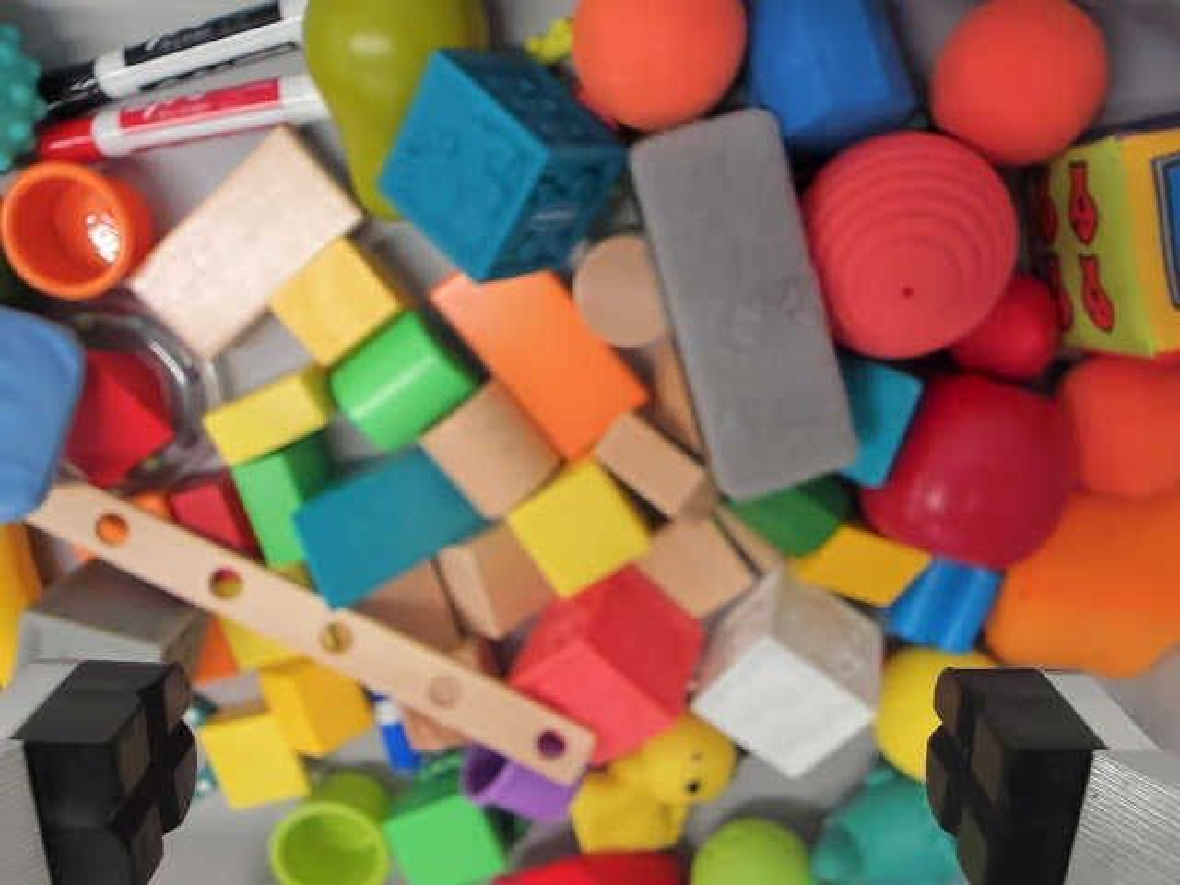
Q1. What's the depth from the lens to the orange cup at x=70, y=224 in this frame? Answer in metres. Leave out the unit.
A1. 0.38

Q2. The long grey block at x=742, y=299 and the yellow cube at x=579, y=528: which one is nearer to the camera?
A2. long grey block

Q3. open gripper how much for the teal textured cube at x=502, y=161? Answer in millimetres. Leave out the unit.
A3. 78

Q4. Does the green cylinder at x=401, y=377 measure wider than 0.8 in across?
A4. Yep

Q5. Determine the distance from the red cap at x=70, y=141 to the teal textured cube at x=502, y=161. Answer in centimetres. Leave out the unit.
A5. 19

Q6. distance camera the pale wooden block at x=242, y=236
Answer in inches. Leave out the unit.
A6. 15

